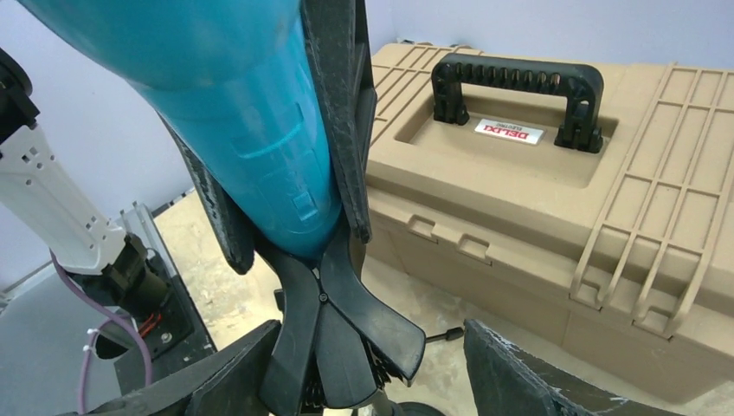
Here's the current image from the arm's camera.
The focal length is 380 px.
Does the stand clip at column 333, row 321 appear closer to the camera than the point at column 9, row 167 in this picture?
Yes

The stand clip at column 333, row 321 is how far from the point at column 270, row 49? Report lengths in cm. Answer in a sentence.
From the point at column 270, row 49 to the stand clip at column 333, row 321 it is 7.9cm.

Which is farther away in this picture, the point at column 665, row 318 or the point at column 222, row 92? Answer in a sentence.
Of the point at column 665, row 318 and the point at column 222, row 92, the more remote from the camera is the point at column 665, row 318.

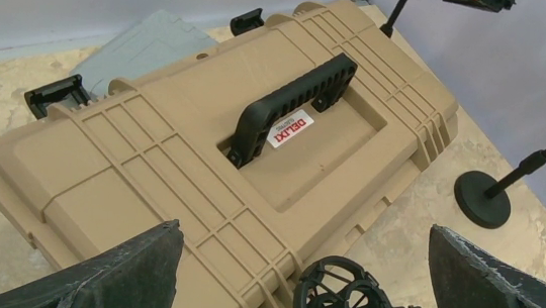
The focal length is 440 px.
Does the point at column 261, row 216 appear closer to the camera than the round-based stand at column 541, row 160 in this picture?
Yes

The red-and-white label at column 293, row 128 is how far from the round-based stand at column 541, row 160? Report lengths in cm. Answer in a sentence.
From the round-based stand at column 541, row 160 to the red-and-white label at column 293, row 128 it is 42.9cm.

Which is farther away in this picture, the red-and-white label at column 293, row 128 or the point at column 111, row 172? Answer in a sentence.
Of the red-and-white label at column 293, row 128 and the point at column 111, row 172, the more remote from the camera is the red-and-white label at column 293, row 128.

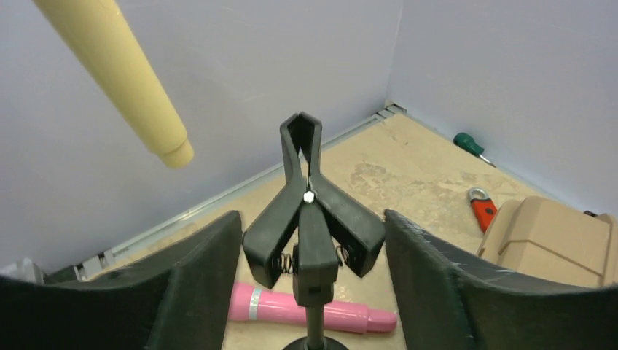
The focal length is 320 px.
Does the cream handle at column 124, row 79 appear closer to the camera than the point at column 218, row 62 in this picture?
Yes

The cream handle at column 124, row 79 is how far from the point at column 218, row 62? Report lengths in cm. Answer in a sentence.
From the point at column 218, row 62 to the cream handle at column 124, row 79 it is 30.4cm.

Which is farther away in this picture, the point at column 138, row 208 or the point at column 135, row 271? Answer in a sentence.
Of the point at column 138, row 208 and the point at column 135, row 271, the more remote from the camera is the point at column 138, row 208.

